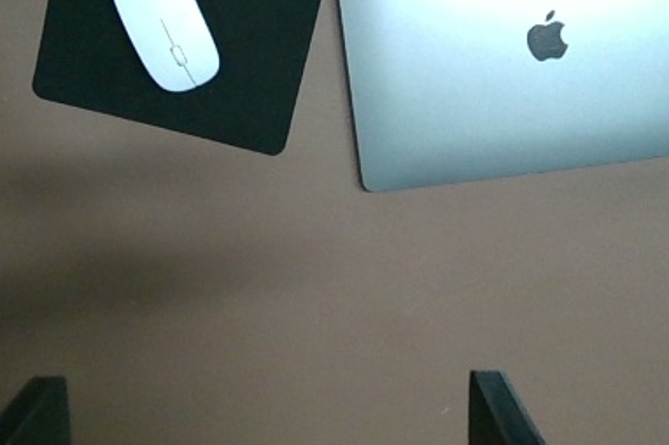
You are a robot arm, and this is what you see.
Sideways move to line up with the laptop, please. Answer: Right by 19.4 cm
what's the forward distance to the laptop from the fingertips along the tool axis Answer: 36.1 cm
